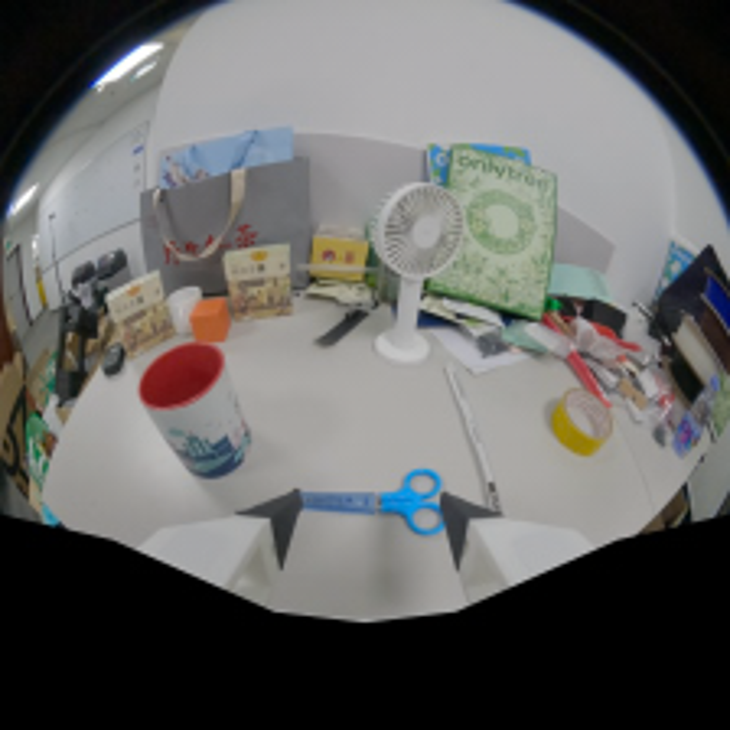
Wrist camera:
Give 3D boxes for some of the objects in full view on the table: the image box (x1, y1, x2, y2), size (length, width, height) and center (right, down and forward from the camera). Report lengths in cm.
- white mug: [140, 342, 251, 479]; [8.9, 7.8, 9.3]; [-14.5, 4.2, 21.6] cm

